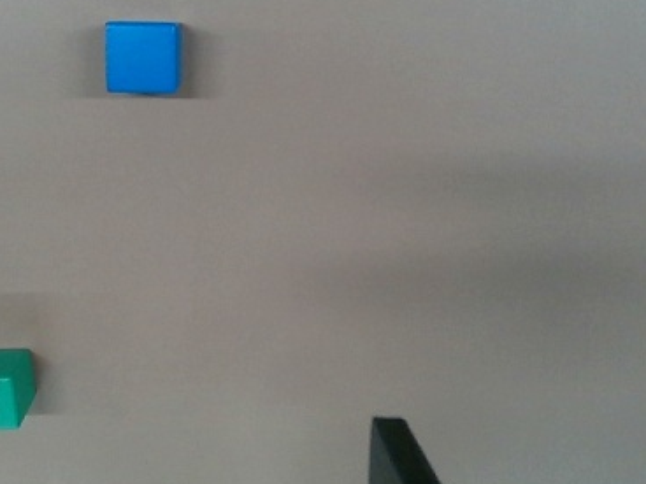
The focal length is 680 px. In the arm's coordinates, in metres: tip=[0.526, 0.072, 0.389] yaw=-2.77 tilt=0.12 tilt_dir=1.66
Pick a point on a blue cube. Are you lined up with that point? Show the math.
Blue cube: at (143, 58)
Going straight down, the gripper lands at: (219, 149)
Error right in the picture ≈ -0.054 m
Error up in the picture ≈ 0.075 m
Picture right, in the arm's axes = (cos(yaw), sin(yaw)) = (cos(-2.77), sin(-2.77)) = (-0.932, -0.363)
Picture up, in the arm's axes = (-sin(yaw), cos(yaw)) = (0.363, -0.932)
Move = error right × picture right + error up × picture up = -0.054 × (-0.932, -0.363) + 0.075 × (0.363, -0.932) = (0.078, -0.050) m
Goal = tip + move = (0.526, 0.072) + (0.078, -0.050) = (0.604, 0.022) m
Distance to move = √(0.078² + (-0.050)²) = 0.093 m
Lined up (within 0.02 m)? 0.093 ≥ 0.02, so no
